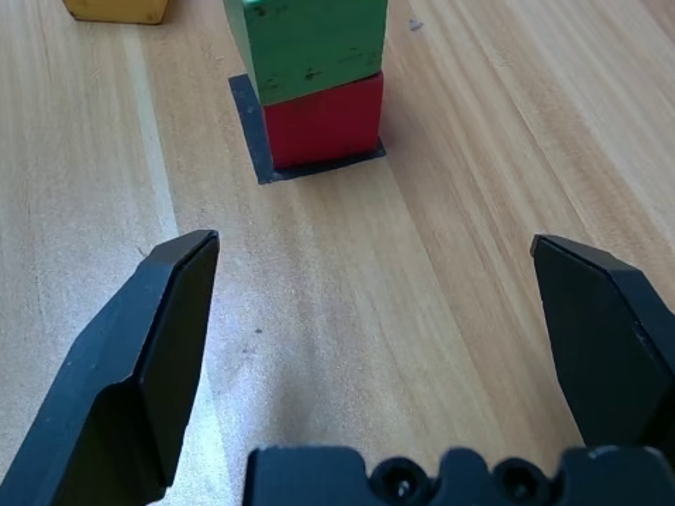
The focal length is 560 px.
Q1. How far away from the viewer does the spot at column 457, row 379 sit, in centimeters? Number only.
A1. 18

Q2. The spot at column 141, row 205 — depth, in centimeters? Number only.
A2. 20

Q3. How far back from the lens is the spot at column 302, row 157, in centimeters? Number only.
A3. 20

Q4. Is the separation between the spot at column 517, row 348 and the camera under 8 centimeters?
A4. no

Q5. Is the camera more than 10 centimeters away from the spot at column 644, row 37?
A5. yes

